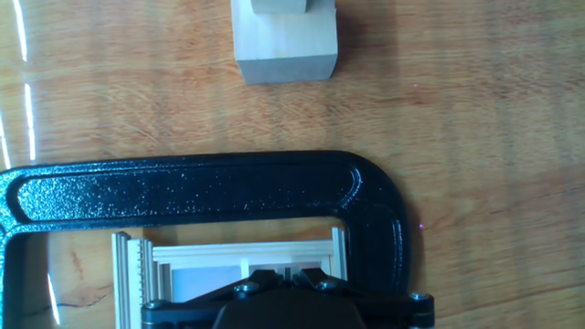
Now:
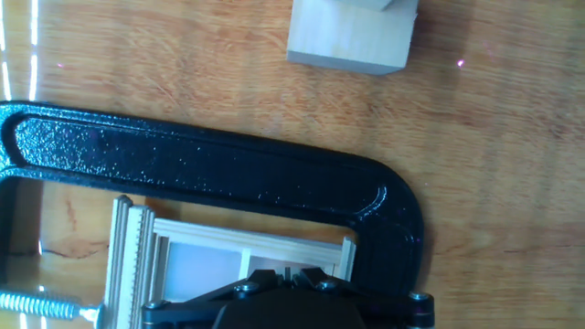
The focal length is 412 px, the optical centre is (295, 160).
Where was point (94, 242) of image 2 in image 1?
[101, 287]
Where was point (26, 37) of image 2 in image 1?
[21, 113]
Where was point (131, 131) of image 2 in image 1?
[120, 172]
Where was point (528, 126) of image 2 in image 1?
[474, 93]
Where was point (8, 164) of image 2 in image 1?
[14, 223]
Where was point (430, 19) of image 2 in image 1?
[361, 23]
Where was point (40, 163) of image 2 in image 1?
[42, 218]
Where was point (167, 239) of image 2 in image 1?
[168, 266]
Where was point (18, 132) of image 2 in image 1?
[21, 194]
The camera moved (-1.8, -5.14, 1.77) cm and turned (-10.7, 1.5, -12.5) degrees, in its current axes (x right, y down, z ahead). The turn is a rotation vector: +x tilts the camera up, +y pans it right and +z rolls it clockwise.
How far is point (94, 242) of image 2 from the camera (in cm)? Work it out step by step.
Same point in image 1: (101, 287)
Lens distortion: small
Without the rotation = (101, 287) rotated by (10.7, -1.5, 12.5) degrees = (79, 163)
Shift in y = 163 - 242 = -79 px
Pixels from centre = 163 - 160 = 3 px
Depth = (focal length * move down - pixels from centre * move ahead) / shift = (412 * (-5.14) - 3 * 1.77) / (-79) = (-2117.68 - 5.31) / (-79) = -2122.99 / (-79) = 26.9 cm
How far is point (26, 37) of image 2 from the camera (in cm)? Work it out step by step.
Same point in image 1: (21, 113)
Lens distortion: small
Without the rotation = (21, 113) rotated by (10.7, -1.5, 12.5) degrees = (16, -34)
Shift in y = -34 - 37 = -71 px
Pixels from centre = -34 - 160 = -194 px
Depth = (focal length * move down - pixels from centre * move ahead) / shift = (412 * (-5.14) - (-194) * 1.77) / (-71) = (-2117.68 - (-343.38)) / (-71) = -1774.3 / (-71) = 25.0 cm
